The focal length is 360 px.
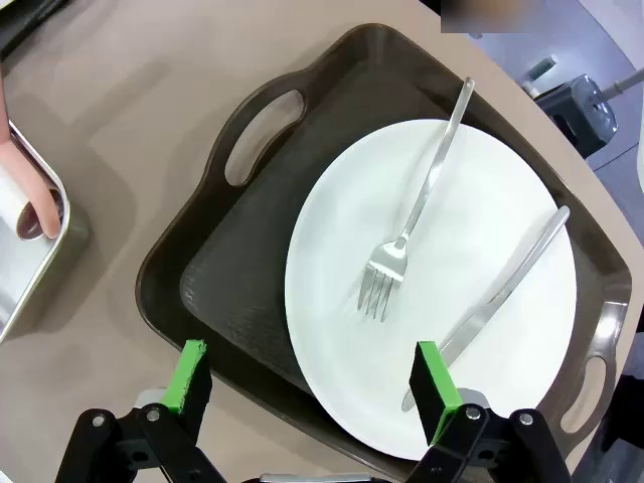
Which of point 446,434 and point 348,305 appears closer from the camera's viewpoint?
point 446,434

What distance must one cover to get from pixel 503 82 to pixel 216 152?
29.1cm

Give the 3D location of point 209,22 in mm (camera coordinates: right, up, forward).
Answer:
(-97, 192, 260)

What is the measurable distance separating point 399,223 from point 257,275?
105mm

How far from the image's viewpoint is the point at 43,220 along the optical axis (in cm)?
17.5

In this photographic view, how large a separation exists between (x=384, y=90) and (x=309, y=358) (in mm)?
217

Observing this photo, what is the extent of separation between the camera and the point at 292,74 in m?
0.237

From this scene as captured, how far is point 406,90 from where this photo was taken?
28.5 cm

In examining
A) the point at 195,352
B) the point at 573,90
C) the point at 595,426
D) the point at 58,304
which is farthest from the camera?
the point at 573,90

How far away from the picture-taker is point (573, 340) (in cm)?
29.1

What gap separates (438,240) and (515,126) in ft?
0.539

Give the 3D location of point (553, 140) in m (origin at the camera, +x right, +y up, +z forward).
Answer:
(0.244, 0.114, 0.320)

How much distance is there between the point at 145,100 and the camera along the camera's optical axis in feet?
0.796

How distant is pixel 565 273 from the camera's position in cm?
27.4

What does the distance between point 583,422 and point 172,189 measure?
17.85 inches

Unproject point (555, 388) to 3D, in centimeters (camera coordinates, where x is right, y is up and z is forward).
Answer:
(22.2, -13.5, 28.0)

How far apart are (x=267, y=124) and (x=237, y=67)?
5.7cm

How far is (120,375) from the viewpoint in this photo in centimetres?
21.6

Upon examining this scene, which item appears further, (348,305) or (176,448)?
(348,305)

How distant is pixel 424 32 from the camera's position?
0.303m

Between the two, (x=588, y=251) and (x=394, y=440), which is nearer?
(x=394, y=440)

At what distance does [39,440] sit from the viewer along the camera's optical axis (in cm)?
19.1

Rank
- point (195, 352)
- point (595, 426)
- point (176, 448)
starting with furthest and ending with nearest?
point (595, 426)
point (195, 352)
point (176, 448)
